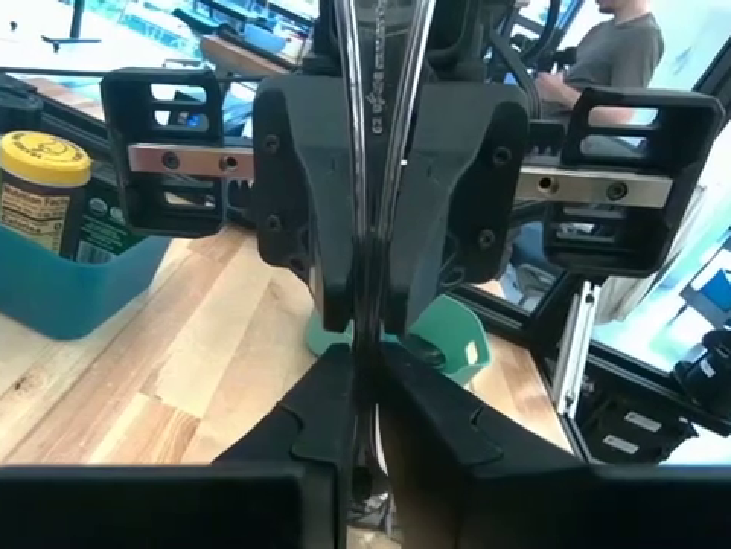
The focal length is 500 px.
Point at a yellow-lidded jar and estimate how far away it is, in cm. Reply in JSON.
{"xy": [44, 165], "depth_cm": 27.7}
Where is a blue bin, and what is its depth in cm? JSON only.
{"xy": [63, 311], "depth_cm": 30.4}
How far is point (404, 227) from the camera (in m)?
0.103
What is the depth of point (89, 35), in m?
4.092
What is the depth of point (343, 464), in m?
0.062
